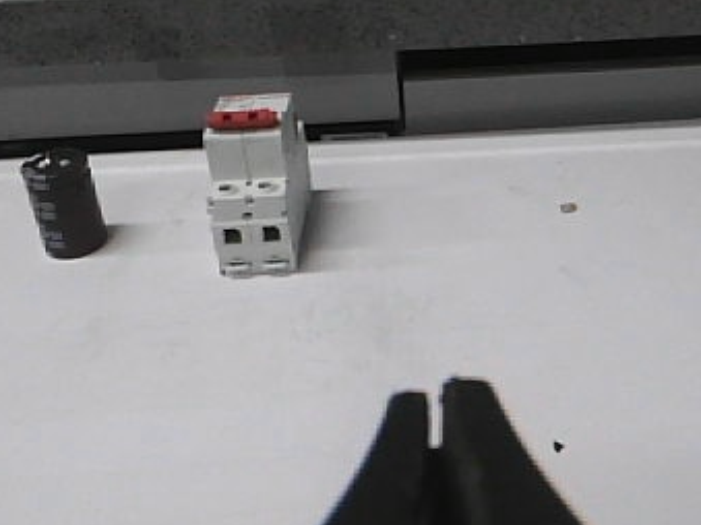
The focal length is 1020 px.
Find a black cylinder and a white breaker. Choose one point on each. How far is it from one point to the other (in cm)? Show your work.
Black cylinder: pixel (58, 184), depth ≈ 47.4 cm
White breaker: pixel (257, 149), depth ≈ 45.7 cm
Offset in the image plane ≈ 9.6 cm
Depth offset = 47.4 − 45.7 = 1.7 cm
Distance = √(offset in the image plane² + depth offset²) = √(9.6² + 1.7²) = 9.7 cm
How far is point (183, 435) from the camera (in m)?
0.380
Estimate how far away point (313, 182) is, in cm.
54.7
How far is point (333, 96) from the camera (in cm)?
58.4
